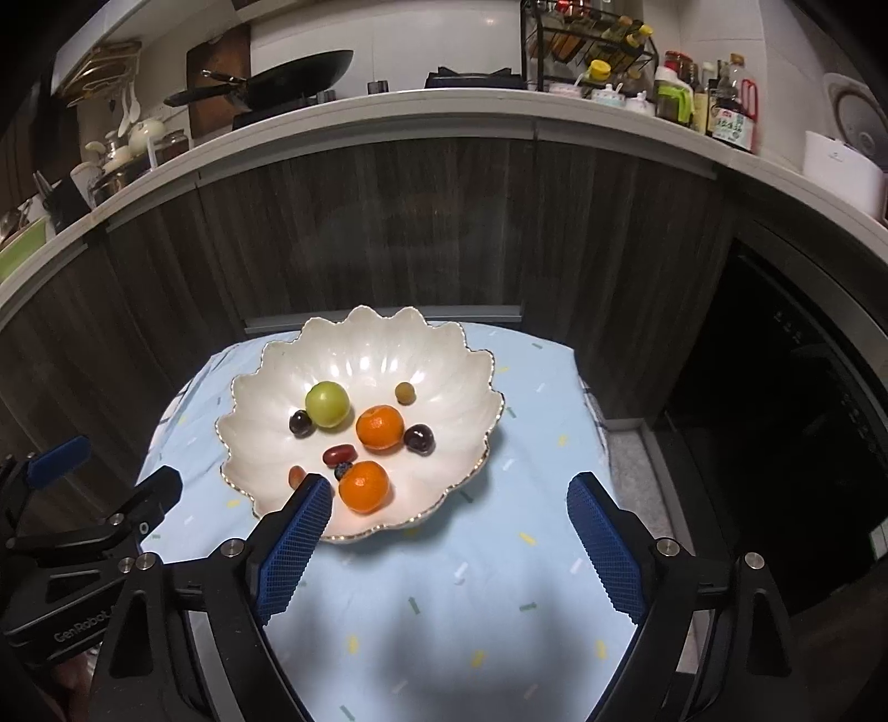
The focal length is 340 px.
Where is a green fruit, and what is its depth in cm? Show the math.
Position in the image: (328, 404)
Opposite edges: (311, 388), (343, 420)
Span in the image = √((343 - 311)² + (420 - 388)²) = 45 px
True span ≈ 4.7 cm
Depth = focal length × true span / span in the image = 340 × 4.7 / 45 = 35.5 cm
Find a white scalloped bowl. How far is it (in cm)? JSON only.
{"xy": [368, 352], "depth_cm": 41.2}
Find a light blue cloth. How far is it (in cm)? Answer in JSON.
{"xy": [395, 625], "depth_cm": 21.8}
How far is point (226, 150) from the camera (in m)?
0.374
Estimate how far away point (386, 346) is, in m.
0.411
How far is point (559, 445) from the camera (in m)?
0.334
